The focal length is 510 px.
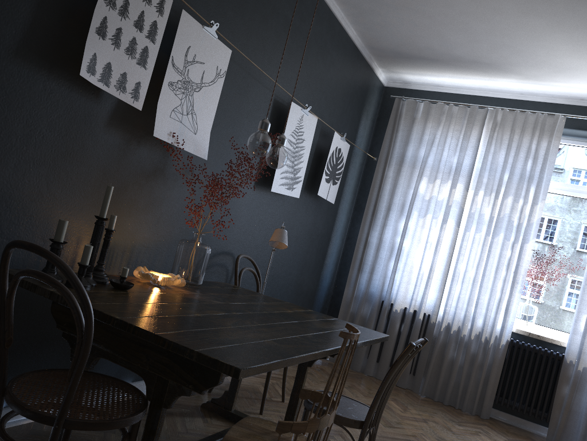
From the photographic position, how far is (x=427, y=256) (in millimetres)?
4906

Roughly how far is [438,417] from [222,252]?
227cm

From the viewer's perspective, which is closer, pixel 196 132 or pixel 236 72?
pixel 196 132

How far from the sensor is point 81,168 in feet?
7.56

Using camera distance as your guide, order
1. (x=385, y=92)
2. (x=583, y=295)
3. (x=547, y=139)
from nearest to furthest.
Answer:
(x=583, y=295) → (x=547, y=139) → (x=385, y=92)

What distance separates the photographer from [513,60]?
4216mm

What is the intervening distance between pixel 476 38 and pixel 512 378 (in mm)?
2952

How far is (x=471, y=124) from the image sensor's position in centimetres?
484

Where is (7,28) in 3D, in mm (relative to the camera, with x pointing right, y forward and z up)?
(-1059, 1880, 739)

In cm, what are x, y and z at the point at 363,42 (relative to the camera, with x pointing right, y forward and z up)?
(64, 462, 169)

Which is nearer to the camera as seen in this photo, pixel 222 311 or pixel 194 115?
pixel 222 311

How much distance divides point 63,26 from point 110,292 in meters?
1.10

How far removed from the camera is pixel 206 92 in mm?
2801

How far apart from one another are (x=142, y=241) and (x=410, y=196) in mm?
3072

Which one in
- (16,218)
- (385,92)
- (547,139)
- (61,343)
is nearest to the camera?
(16,218)

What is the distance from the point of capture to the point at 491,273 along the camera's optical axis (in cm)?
462

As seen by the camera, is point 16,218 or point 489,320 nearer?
point 16,218

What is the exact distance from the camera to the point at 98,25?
2.11 metres

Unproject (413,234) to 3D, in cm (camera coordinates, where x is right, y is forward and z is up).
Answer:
(117, 498, -6)

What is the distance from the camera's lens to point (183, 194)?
2.96 meters

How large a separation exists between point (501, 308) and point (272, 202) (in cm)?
229

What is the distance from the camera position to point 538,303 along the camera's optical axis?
15.7ft

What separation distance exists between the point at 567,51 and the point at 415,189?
5.68 feet
